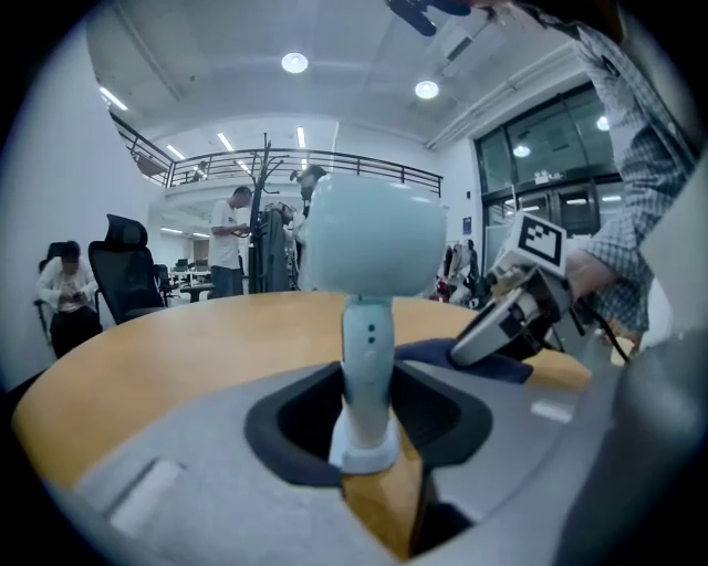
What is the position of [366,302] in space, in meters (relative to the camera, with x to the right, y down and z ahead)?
(0.004, 0.011, 0.082)

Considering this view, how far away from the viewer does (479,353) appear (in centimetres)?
13.3

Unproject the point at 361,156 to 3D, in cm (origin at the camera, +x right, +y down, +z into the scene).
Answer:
(7.1, -295.2, 339.9)

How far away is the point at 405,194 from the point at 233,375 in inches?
10.12

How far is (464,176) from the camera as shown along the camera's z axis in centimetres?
337.5

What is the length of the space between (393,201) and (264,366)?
0.244 meters

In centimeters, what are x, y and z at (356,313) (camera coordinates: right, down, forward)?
(-0.1, 1.6, 8.1)

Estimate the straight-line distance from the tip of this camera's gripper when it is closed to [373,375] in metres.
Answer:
0.029

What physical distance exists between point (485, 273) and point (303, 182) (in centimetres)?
430.0

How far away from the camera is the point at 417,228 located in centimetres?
6.8

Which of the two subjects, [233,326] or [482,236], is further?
[482,236]

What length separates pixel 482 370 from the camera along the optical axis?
13.6 cm

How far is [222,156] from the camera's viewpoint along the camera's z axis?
9.108 feet

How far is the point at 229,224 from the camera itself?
136.9 centimetres

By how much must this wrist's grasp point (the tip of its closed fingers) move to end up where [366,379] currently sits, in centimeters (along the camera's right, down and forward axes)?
(-0.3, 0.0, -2.8)

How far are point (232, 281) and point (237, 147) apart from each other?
568.8cm

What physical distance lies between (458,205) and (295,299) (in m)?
4.676

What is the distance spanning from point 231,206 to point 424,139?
5163mm

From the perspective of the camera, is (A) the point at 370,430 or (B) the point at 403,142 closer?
(A) the point at 370,430

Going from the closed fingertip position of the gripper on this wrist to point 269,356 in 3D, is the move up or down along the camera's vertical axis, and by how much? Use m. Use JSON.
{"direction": "down", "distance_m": 0.061}

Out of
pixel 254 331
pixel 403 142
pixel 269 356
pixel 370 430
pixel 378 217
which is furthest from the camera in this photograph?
pixel 403 142

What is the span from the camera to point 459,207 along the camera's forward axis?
3.686m

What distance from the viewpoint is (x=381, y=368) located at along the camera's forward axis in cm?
8.0

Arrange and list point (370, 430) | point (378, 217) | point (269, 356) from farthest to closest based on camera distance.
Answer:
point (269, 356)
point (370, 430)
point (378, 217)

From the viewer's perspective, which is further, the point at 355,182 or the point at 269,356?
the point at 269,356

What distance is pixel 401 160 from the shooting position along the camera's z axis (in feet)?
12.459

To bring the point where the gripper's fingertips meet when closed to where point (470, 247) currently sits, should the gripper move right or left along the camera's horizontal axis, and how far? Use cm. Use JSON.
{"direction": "right", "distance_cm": 253.8}
